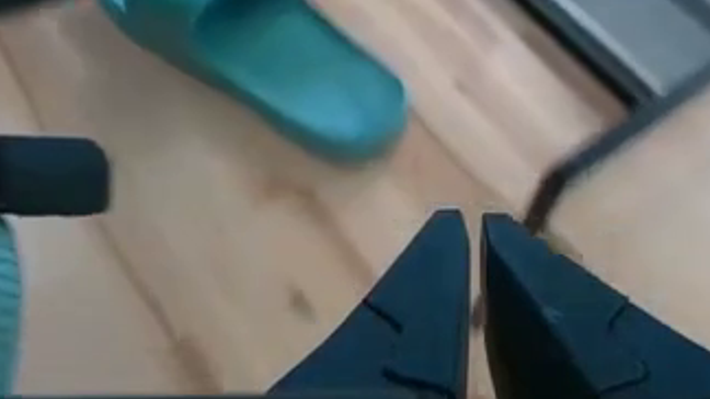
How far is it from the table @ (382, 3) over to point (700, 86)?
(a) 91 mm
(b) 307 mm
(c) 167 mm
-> (b)
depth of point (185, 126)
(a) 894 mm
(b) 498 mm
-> (b)
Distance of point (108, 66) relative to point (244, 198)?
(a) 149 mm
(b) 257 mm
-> (a)
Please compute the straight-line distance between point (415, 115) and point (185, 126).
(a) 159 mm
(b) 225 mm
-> (a)
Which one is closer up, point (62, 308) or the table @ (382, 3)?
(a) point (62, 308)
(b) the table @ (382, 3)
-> (a)
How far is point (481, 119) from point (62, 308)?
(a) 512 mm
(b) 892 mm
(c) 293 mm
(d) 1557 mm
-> (c)
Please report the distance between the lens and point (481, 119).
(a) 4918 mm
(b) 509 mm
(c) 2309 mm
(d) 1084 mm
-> (b)
